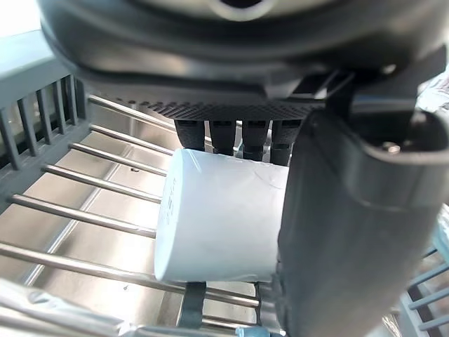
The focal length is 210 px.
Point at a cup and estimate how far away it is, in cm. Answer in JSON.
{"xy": [220, 213], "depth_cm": 8.6}
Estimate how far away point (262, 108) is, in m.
0.069
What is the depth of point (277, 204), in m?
0.091
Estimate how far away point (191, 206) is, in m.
0.084
